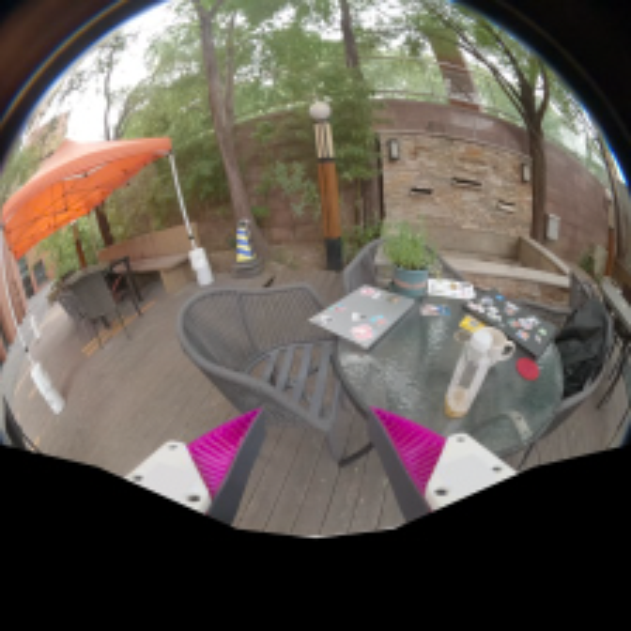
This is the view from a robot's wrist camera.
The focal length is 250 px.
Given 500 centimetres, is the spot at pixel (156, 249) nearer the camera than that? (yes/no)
yes
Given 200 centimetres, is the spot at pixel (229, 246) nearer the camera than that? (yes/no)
no
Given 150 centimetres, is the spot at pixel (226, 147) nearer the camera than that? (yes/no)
no
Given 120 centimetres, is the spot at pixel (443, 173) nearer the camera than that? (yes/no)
no
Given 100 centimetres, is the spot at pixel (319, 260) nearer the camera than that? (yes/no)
no
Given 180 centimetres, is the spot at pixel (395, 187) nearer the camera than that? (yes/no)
no
